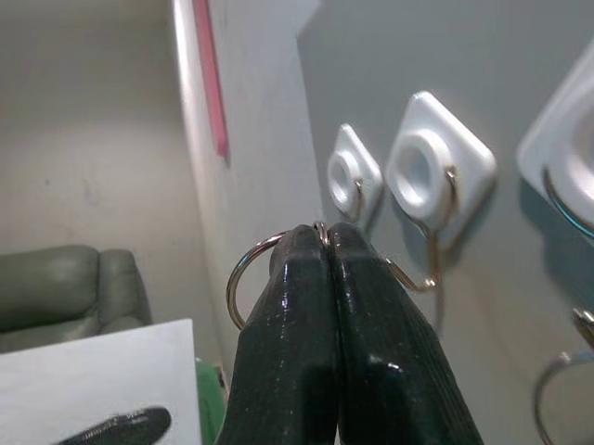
Estimate how far the surface at (326, 240) lies from the surface at (317, 73) in the physical scene. Answer in millimetres. Leave out the unit. Answer: 150
Who's closer to the camera, the surface at (317, 73) or the surface at (551, 254)? Answer: surface at (551, 254)
What is the depth value of the surface at (457, 91) in millimetres? Leave out the unit. Answer: 116
I'd like the distance from the camera to the surface at (556, 53). Answer in millimetres. Leave out the unit. Answer: 86
Calculate the distance from the surface at (457, 91) to the surface at (551, 254). Answer in millimetres. Leave out the unit. Answer: 55
How far back from the lens is the surface at (430, 104) in millimetres? Leave out the unit. Answer: 123
what is distance of the surface at (469, 181) to the camera
Answer in millimetres. Leave out the unit. Answer: 112
How far off is the surface at (326, 240) from whoever took this picture in millimetres? Leave out the unit. Answer: 92
